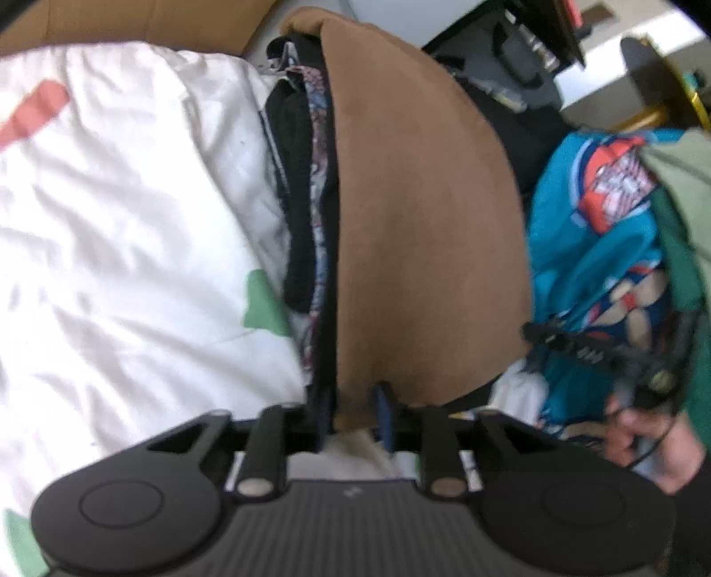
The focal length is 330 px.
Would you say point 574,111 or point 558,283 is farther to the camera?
point 574,111

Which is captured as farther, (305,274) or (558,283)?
(558,283)

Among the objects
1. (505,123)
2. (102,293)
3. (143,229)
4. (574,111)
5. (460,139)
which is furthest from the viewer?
(574,111)

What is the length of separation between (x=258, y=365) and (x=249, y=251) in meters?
0.064

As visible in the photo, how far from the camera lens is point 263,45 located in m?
0.246

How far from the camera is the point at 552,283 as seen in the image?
37.5cm

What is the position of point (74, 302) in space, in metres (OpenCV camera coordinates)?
(-0.142, -0.005, 0.122)

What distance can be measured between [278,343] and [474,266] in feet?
0.477

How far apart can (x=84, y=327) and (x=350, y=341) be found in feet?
0.451

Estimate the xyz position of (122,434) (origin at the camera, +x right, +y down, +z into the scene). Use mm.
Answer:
(-109, 58, 119)

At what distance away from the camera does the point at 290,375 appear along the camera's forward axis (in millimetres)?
183

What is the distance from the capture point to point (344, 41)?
160mm

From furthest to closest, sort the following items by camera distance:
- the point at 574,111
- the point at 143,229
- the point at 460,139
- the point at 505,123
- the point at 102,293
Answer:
the point at 574,111
the point at 505,123
the point at 460,139
the point at 143,229
the point at 102,293

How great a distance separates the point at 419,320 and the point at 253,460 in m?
0.142

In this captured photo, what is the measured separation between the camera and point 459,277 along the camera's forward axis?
21.3cm

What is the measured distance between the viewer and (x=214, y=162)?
19.6 cm

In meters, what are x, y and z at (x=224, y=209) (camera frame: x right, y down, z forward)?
(-0.074, -0.059, 0.172)

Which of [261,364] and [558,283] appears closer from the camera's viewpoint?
[261,364]

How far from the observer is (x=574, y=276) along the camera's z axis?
1.109ft

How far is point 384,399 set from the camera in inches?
4.79

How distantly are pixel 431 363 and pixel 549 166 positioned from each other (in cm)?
28.5

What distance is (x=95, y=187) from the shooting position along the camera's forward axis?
5.61 inches

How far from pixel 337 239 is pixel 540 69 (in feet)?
2.228
